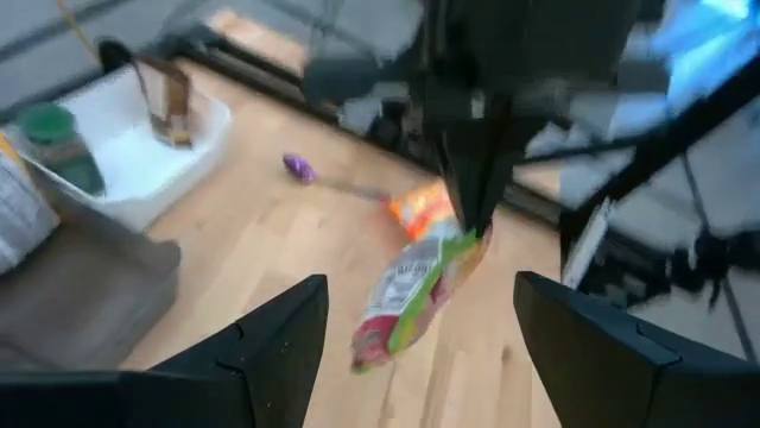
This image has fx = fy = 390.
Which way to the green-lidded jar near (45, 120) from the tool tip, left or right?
Hmm, left.
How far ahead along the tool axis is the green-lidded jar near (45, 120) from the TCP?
Approx. 278 millimetres.
